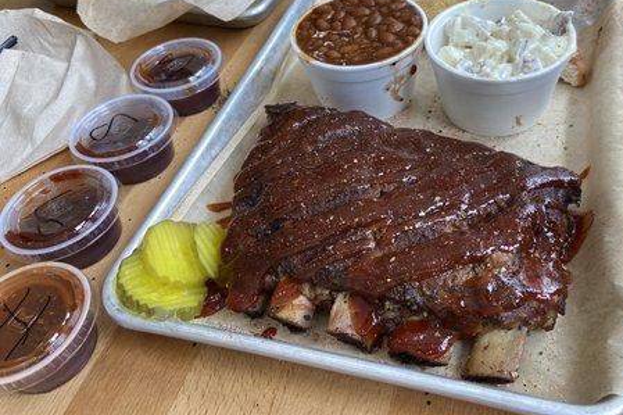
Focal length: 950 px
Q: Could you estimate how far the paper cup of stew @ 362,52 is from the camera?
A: ~742 mm
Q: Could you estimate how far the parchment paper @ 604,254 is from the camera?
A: ~621 mm
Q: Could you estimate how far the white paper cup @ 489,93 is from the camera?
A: ~709 mm
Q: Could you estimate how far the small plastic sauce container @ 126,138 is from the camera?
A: ~745 mm
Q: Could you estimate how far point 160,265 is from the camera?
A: ~628 mm
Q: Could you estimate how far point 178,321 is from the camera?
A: ~618 mm
